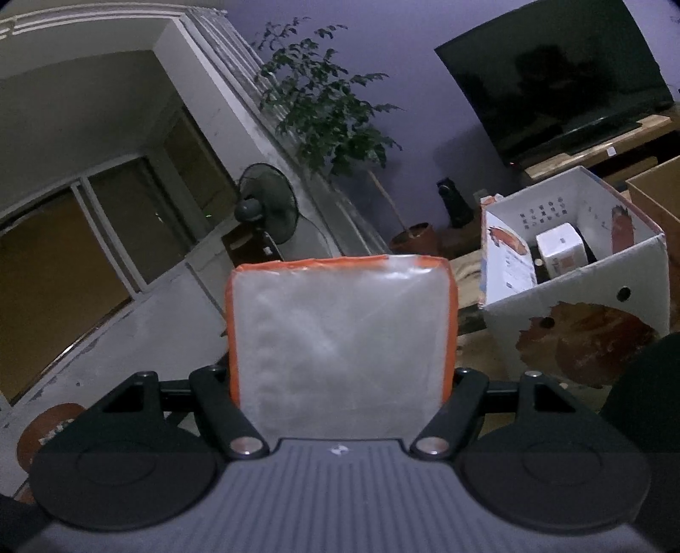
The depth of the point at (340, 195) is 1778 mm.
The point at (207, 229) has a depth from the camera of 3061 mm.
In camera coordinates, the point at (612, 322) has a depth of 233 mm.
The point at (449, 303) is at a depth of 87 mm.
